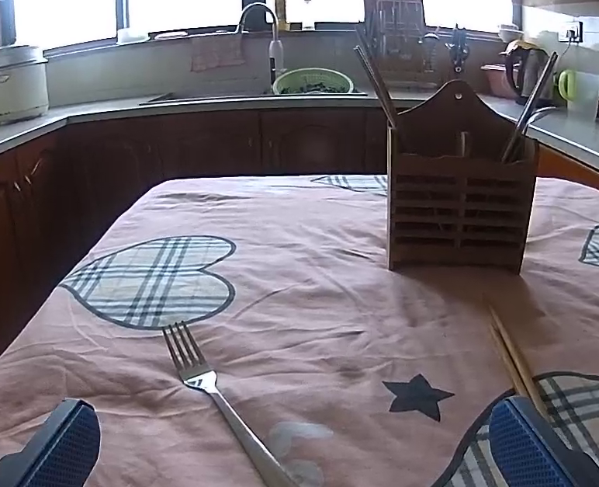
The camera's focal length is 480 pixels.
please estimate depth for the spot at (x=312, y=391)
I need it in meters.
0.32
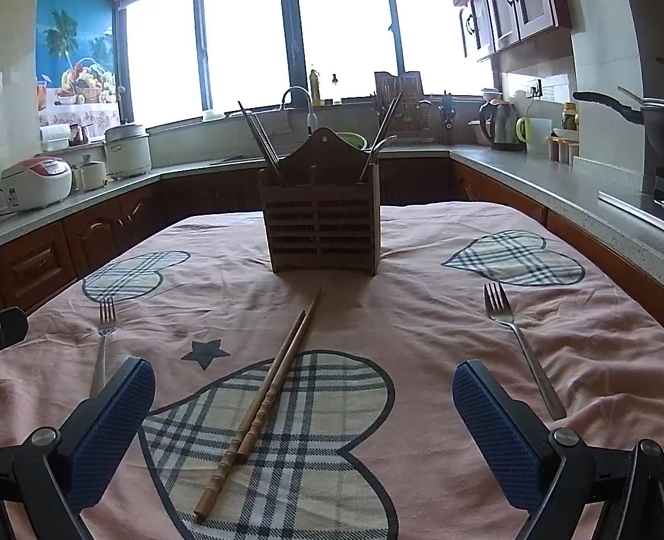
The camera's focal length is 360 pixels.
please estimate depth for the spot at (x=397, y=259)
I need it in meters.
0.46
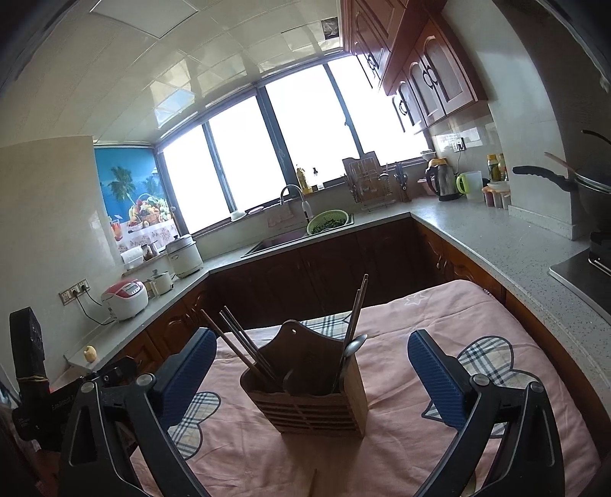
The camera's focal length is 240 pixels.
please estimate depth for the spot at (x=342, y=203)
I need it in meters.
1.73
